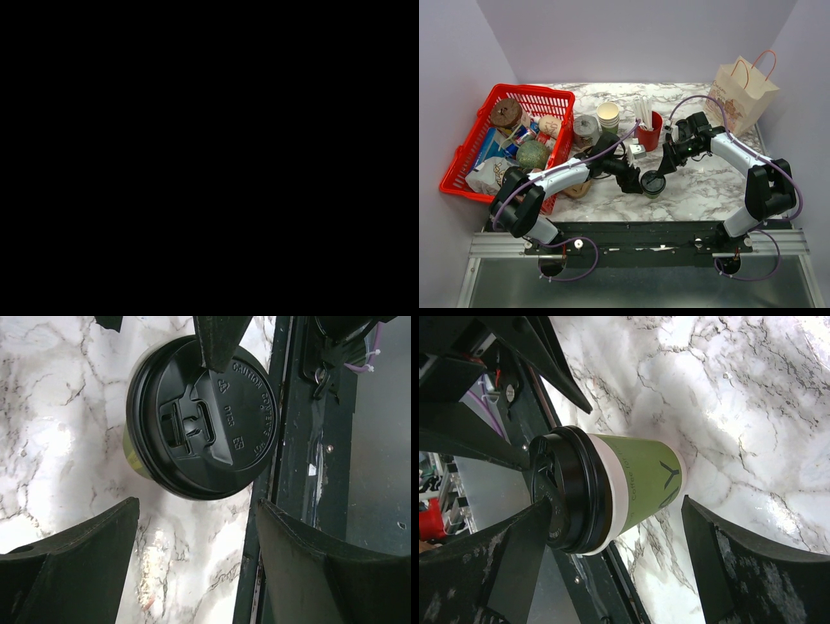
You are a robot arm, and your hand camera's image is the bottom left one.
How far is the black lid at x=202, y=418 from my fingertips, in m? 0.051m.
